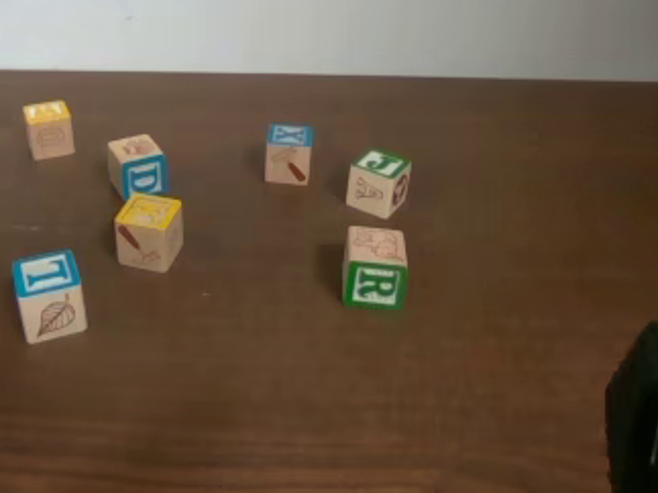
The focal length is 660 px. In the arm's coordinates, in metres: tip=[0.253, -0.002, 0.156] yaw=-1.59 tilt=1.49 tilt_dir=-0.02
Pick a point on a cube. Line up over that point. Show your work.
Cube: at (45, 276)
Spot straight below the gripper: below the picture
Error right in the picture: about -0.092 m
Error up in the picture: about 0.186 m
Picture right, in the arm's axes = (cos(yaw), sin(yaw)) = (cos(-1.59), sin(-1.59)) = (-0.019, -1.000)
Picture up, in the arm's axes = (-sin(yaw), cos(yaw)) = (1.000, -0.019)
Move = error right * picture right + error up * picture up = -0.092 * (-0.019, -1.000) + 0.186 * (1.000, -0.019) = (0.188, 0.088) m
Goal = tip + move = (0.253, -0.002) + (0.188, 0.088) = (0.441, 0.086) m
Length of the move = sqrt(0.188^2 + 0.088^2) = 0.208 m
Lined up before the move (within 0.02 m)? 0.208 >= 0.02, so no
